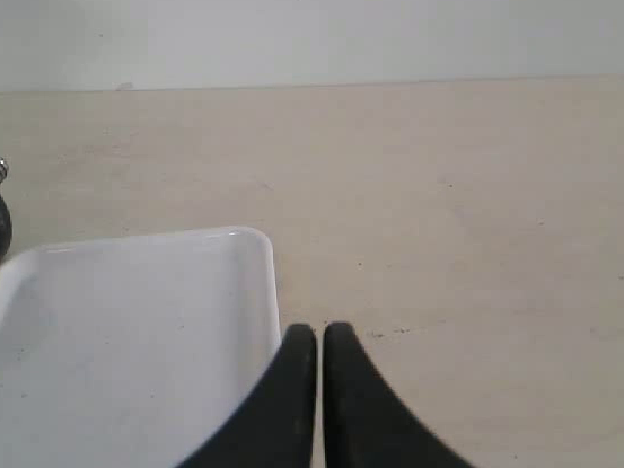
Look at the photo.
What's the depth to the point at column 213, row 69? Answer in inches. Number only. 25.6
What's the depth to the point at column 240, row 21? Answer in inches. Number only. 24.1
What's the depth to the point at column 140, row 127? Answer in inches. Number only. 23.3
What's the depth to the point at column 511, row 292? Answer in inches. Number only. 14.8
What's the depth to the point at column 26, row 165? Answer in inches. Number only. 21.2
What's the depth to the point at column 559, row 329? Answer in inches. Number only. 13.7
